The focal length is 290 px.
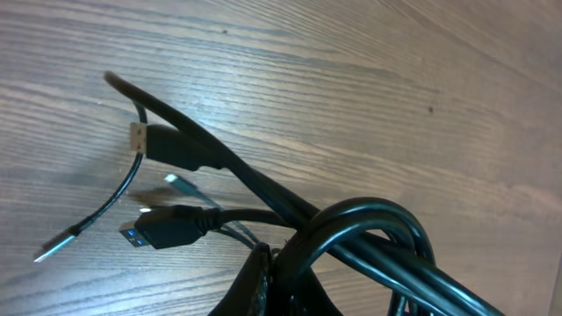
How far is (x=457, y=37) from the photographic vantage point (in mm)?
443

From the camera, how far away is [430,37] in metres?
0.421

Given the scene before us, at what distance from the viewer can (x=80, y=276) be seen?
10.64 inches

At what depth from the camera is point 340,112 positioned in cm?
37.0

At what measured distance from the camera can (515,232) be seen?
56.9 centimetres

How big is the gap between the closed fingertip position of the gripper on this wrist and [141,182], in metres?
0.234

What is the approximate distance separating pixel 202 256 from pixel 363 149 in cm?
24.6

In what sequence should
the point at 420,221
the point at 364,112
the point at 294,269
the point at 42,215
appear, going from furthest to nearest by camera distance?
the point at 420,221
the point at 364,112
the point at 42,215
the point at 294,269

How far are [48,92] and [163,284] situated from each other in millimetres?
215

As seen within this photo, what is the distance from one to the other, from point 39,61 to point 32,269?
0.605 ft

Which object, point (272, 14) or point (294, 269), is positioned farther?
point (272, 14)

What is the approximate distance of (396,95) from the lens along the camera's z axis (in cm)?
40.5

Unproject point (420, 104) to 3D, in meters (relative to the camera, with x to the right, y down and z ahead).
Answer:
(0.207, -0.081, 0.426)

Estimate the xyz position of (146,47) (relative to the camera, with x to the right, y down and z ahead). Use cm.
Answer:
(-13.1, -10.6, 27.3)

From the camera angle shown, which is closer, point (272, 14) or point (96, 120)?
point (96, 120)

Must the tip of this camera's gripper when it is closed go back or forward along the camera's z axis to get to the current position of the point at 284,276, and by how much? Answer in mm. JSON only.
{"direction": "back", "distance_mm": 23}

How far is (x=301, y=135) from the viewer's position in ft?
1.151

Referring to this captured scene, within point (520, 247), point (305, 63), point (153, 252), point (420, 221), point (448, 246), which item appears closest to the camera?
point (153, 252)

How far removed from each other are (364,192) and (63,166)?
34.8 centimetres

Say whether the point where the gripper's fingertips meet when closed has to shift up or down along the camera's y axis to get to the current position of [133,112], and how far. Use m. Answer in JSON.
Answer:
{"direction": "up", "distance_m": 0.078}

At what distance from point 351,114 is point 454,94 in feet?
0.670

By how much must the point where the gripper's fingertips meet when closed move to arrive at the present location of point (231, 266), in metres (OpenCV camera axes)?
(-0.058, 0.092, 0.236)

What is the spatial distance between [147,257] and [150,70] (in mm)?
189

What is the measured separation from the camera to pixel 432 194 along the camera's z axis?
45.7 cm

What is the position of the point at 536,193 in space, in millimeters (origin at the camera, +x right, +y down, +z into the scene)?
(524, 73, 582)

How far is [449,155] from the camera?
0.464 metres
